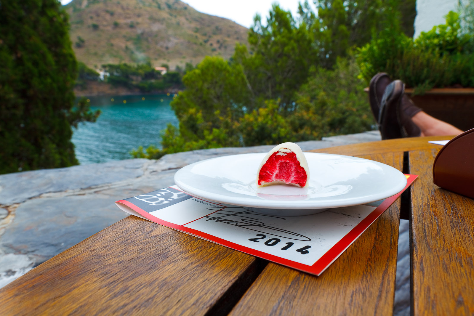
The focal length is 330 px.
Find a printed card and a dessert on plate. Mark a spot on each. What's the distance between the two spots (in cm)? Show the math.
Printed card: at (262, 229), depth: about 24.5 cm
Dessert on plate: at (284, 166), depth: about 31.0 cm
Offset across the image: about 5.1 cm
Depth offset = 31.0 - 24.5 = 6.5 cm
Distance = sqrt(offset across the image^2 + depth offset^2) = sqrt(5.1^2 + 6.5^2) = 8.3 cm
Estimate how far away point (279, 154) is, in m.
0.314
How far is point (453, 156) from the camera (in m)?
0.297
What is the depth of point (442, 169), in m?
0.308
